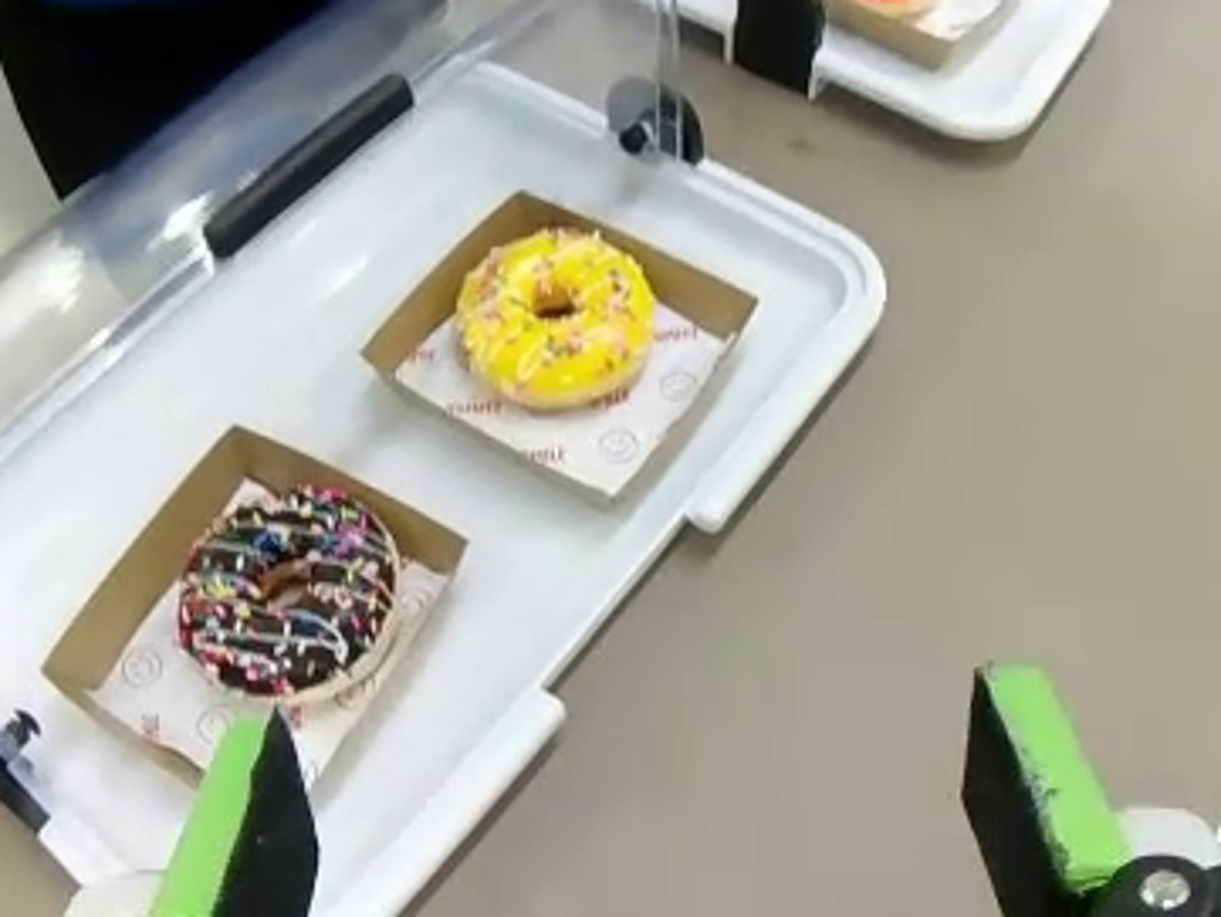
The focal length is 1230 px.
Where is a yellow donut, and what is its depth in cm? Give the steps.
Position in the image: (559, 309)
Edge pixels: (458, 319), (654, 319)
Span in pixels = 654 - 458 = 196 px
Physical span ~ 9.1 cm
Depth = focal length * physical span / span in pixels = 1230 * 9.1 / 196 = 57.1 cm
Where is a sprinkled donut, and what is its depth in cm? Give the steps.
Position in the image: (289, 590)
Edge pixels: (210, 674), (373, 511)
Span in pixels = sqrt((373 - 210)**2 + (674 - 511)**2) = 231 px
Physical span ~ 9.5 cm
Depth = focal length * physical span / span in pixels = 1230 * 9.5 / 231 = 50.6 cm
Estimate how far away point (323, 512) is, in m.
0.494
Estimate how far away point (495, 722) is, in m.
0.457
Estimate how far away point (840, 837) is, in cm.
45.2
